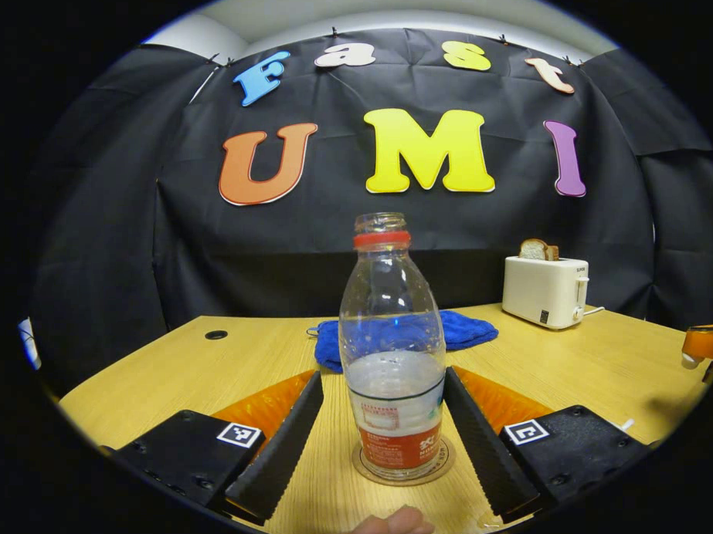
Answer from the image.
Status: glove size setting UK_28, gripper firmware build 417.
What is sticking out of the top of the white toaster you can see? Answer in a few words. Slices of bread
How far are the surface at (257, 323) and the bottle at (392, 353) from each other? Roughly 529 mm
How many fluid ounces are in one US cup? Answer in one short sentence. There are 8 US fluid ounces in one US cup.
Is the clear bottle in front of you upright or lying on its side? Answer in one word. Upright
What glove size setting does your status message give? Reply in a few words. UK_28
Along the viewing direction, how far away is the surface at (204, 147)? Roughly 569 mm
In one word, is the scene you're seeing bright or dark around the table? Bright
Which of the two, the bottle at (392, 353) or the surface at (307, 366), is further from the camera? The surface at (307, 366)
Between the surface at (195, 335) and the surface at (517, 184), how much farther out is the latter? Roughly 109 mm
